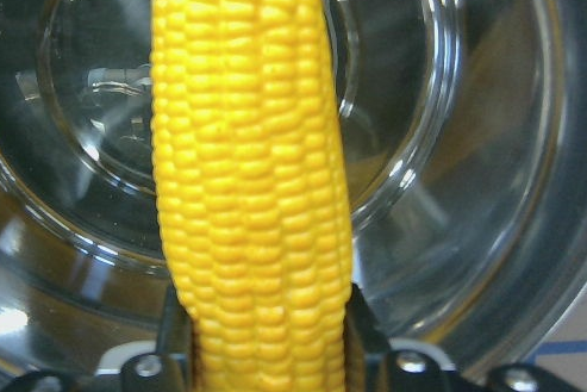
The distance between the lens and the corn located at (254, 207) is 125 mm.
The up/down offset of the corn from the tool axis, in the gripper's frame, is 41 mm up.
